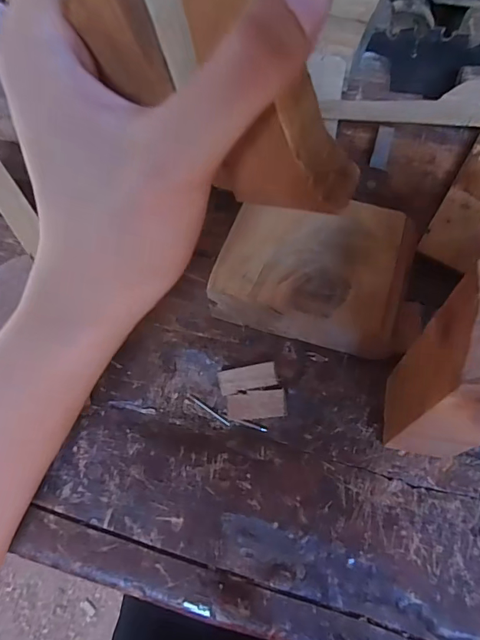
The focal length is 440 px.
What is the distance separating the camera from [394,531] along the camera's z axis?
0.718 feet

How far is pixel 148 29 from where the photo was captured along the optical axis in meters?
0.13

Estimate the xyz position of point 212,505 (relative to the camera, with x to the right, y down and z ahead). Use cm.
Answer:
(-1.4, 9.6, 22.5)

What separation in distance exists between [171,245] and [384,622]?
0.678ft

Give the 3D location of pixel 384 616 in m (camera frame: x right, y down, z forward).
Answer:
(0.070, 0.144, 0.212)

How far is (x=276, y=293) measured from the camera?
232 millimetres

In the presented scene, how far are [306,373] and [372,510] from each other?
0.258ft

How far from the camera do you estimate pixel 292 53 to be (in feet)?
0.37

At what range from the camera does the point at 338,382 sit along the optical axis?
25.1 centimetres

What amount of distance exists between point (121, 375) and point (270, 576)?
0.13 m

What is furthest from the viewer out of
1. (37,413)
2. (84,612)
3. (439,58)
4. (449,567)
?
(84,612)

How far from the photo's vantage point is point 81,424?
24.2 cm

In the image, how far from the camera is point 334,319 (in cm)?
22.6

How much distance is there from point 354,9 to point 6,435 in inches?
16.00

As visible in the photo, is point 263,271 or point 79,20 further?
point 263,271

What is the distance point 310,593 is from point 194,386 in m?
0.12

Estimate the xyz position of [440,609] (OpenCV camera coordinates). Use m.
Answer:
(0.095, 0.136, 0.205)

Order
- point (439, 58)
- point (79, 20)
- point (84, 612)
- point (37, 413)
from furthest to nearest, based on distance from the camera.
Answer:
point (84, 612)
point (439, 58)
point (37, 413)
point (79, 20)

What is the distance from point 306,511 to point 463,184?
24.2cm

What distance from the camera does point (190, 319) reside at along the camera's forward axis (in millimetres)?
270

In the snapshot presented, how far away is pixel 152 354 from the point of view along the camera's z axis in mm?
259

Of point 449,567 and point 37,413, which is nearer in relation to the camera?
point 37,413

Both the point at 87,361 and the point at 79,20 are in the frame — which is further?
the point at 87,361
